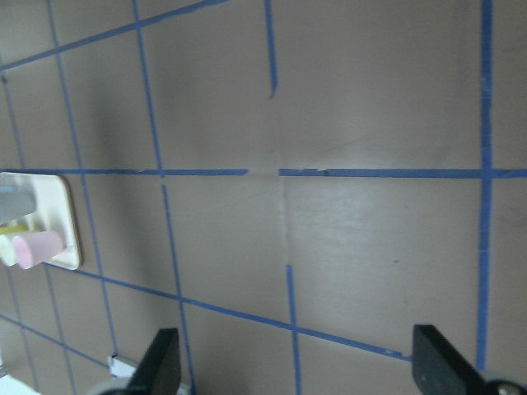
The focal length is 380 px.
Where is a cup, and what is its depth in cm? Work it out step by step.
Location: (37, 247)
Opposite edges: (35, 233), (43, 261)
Size in pixels = √((43 - 35)² + (261 - 233)²) = 29 px
True size ≈ 6.5 cm
Distance = focal length × true size / size in pixels = 380 × 6.5 / 29 = 85.2 cm
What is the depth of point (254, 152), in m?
0.547
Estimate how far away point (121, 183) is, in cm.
72.8
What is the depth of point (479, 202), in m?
0.406
